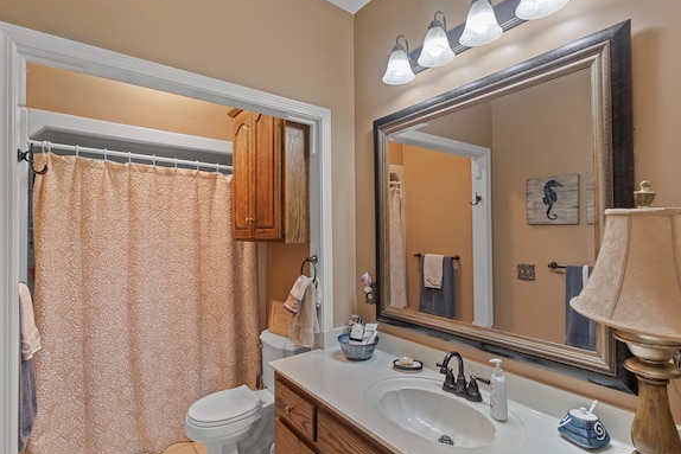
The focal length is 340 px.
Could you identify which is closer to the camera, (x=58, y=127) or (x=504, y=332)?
(x=504, y=332)

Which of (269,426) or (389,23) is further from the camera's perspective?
(269,426)

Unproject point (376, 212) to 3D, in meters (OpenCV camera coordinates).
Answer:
(0.19, -0.08, 1.83)

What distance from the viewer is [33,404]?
125cm

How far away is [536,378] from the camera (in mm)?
1171

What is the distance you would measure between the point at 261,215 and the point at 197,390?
1.46 metres

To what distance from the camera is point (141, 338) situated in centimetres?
234

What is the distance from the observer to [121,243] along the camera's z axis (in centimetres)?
227

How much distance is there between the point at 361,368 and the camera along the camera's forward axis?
1.56 meters

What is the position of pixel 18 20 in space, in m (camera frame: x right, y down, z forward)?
(-1.07, -0.68, 1.13)

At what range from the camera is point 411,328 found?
1639 millimetres

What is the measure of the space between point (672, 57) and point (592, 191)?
1.25 feet

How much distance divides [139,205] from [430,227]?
76.9 inches

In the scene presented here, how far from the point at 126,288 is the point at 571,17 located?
2.70m

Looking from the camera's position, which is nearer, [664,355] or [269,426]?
[664,355]

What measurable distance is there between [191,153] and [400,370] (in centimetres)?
229

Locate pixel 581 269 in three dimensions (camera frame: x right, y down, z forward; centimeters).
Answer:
(76, 14, 109)

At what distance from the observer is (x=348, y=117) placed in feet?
6.52

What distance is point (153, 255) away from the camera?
2398 millimetres

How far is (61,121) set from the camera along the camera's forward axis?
2149 millimetres

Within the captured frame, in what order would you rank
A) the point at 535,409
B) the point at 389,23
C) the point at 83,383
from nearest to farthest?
1. the point at 535,409
2. the point at 389,23
3. the point at 83,383

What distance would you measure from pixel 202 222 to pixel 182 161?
18.6 inches

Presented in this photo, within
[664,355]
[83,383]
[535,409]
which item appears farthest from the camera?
[83,383]
